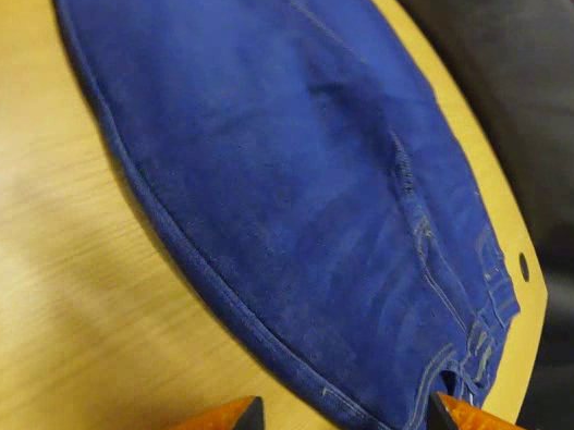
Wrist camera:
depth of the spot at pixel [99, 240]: About 13.0 cm.
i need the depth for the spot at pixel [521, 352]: About 37.4 cm.
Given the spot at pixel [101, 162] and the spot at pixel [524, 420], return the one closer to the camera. The spot at pixel [101, 162].
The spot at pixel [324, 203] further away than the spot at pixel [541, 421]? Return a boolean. False
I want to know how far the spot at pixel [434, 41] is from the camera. About 57.1 cm.
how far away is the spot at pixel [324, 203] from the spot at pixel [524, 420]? About 81.3 cm.
